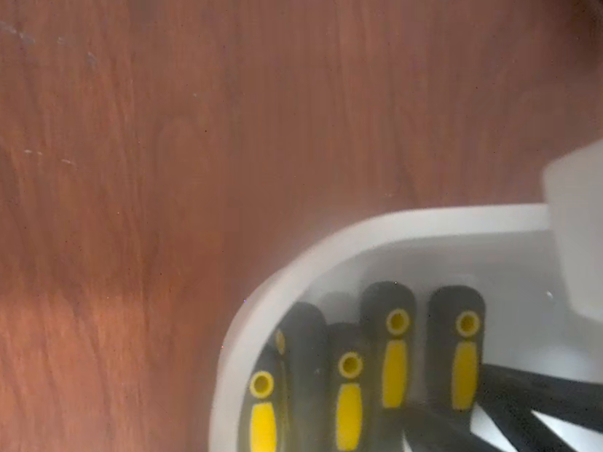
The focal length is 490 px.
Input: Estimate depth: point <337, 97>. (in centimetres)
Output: The camera sees point <337, 97> at a depth of 18.1 cm.
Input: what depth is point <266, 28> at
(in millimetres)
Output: From where the picture was taken, point <266, 28> is about 174 mm away.
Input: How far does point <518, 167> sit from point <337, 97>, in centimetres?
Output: The distance from point <337, 97> to point <518, 167> is 7.3 cm.
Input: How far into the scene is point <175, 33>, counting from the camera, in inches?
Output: The z-distance from the camera to point <175, 33> is 6.5 in.
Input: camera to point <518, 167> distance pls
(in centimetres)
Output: Along the camera's viewing axis, point <518, 167> is 20.2 cm out.
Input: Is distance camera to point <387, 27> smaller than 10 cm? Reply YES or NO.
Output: NO
